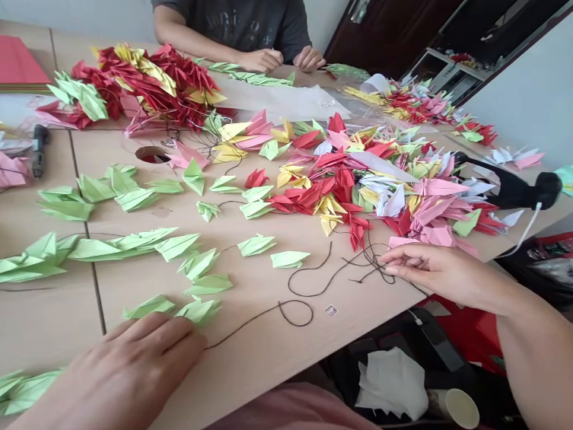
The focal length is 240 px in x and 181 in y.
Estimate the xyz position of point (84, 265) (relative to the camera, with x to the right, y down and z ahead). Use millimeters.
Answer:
(-211, 69, 244)

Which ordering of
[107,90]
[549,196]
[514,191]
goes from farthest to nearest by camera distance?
[514,191], [549,196], [107,90]

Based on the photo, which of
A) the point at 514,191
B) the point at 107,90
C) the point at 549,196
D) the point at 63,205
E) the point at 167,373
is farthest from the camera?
the point at 514,191

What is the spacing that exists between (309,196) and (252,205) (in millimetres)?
89

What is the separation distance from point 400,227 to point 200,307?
0.348m

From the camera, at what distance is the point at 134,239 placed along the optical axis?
0.855ft

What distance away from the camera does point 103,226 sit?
27.8 cm

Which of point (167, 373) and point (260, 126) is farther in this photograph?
point (260, 126)

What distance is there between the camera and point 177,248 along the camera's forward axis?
0.855 feet

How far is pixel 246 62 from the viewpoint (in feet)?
2.120

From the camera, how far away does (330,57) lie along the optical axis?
1.703 m

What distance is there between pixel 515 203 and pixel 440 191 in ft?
1.202

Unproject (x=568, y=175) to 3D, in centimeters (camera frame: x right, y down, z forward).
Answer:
(95.5, -17.8, 83.5)

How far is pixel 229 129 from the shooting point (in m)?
0.440

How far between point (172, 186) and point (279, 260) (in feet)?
0.664

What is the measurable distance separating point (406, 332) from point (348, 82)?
3.573 feet

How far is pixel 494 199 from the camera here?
65.9 centimetres

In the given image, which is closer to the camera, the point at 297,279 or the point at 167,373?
the point at 167,373

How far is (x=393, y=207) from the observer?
419mm

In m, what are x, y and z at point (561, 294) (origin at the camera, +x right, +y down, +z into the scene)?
(1.099, 0.420, 0.982)

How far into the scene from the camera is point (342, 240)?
373mm

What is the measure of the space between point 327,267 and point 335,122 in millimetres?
416

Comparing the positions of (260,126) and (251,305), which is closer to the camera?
(251,305)
